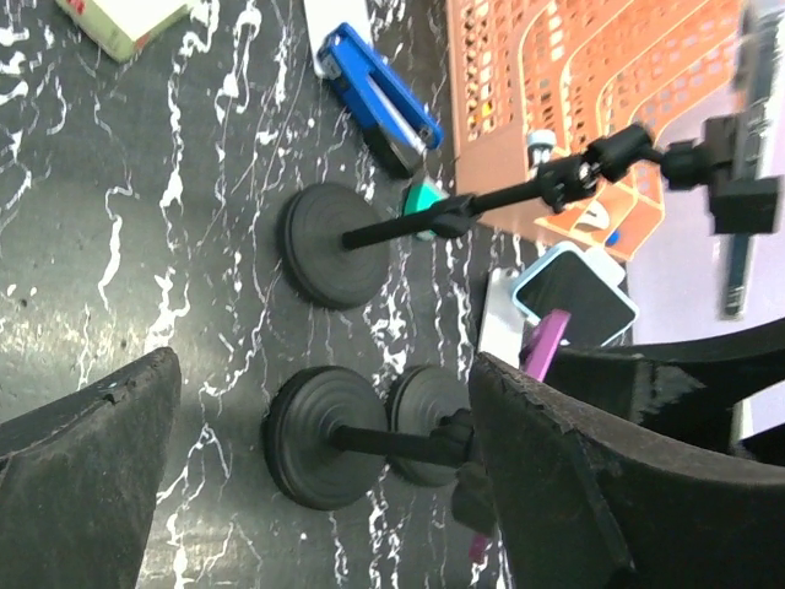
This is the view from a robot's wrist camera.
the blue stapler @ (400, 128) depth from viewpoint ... 51 centimetres
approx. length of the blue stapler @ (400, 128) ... 14 centimetres
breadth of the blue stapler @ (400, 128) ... 6 centimetres
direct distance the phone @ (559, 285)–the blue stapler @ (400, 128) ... 21 centimetres
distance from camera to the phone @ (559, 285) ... 51 centimetres
